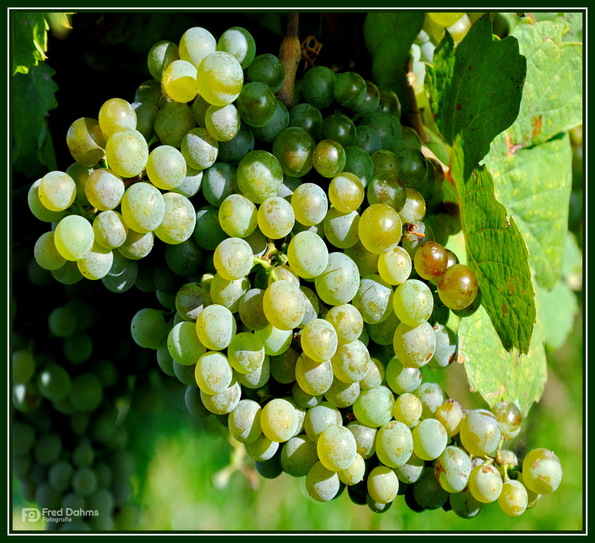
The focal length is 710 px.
> What's the actual width across the yellow-green grape at (219, 78)? Answer in cm. Reply in plain English.
Around 1.3 centimeters across.
> How wide should I open the fingers to get around the grape cluster at (290, 273)? Answer in cm. Reply in plain English.
Just about 10.0 centimeters.
> Estimate the green grape at (259, 176)'s real width, not how big it looks in the image. Answer in cm. Reply in plain English.
Just about 1.3 centimeters.
> What's nearer the camera in this picture, the grape cluster at (290, 273) or the grape leaf at (469, 136)? Reply in plain English.
Pretty sure it's the grape cluster.
